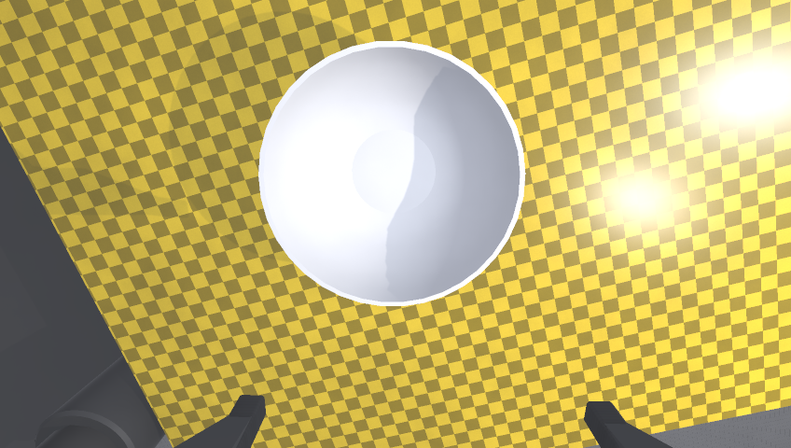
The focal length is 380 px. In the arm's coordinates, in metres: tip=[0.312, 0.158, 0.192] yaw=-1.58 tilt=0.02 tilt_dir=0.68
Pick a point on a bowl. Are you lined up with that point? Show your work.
Bowl: pixel (392, 173)
Going straight down, the gripper lands at: (413, 257)
Gap right in the picture ~ -0.016 m
Gap up in the picture ~ 0.058 m
Picture right, in the arm's axes = (cos(yaw), sin(yaw)) = (cos(-1.58), sin(-1.58)) = (-0.009, -1.000)
Picture up, in the arm's axes = (-sin(yaw), cos(yaw)) = (1.000, -0.009)
Move = gap right * picture right + gap up * picture up = -0.016 * (-0.009, -1.000) + 0.058 * (1.000, -0.009) = (0.058, 0.015) m
New position = tip + move = (0.312, 0.158) + (0.058, 0.015) = (0.370, 0.173) m
Distance to move = sqrt(0.058**2 + 0.015**2) = 0.060 m
Lined up (within 0.02 m)? 0.060 >= 0.02, so no
